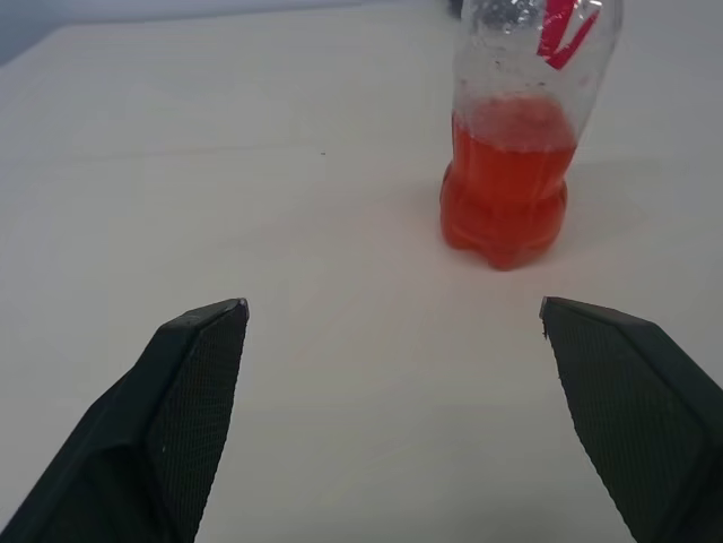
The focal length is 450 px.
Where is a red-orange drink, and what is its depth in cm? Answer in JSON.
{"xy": [503, 187], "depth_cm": 19.9}
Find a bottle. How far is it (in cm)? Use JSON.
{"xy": [533, 57], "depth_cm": 16.5}
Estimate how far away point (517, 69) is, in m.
0.169
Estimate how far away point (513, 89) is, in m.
0.174
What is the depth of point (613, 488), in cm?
7.5
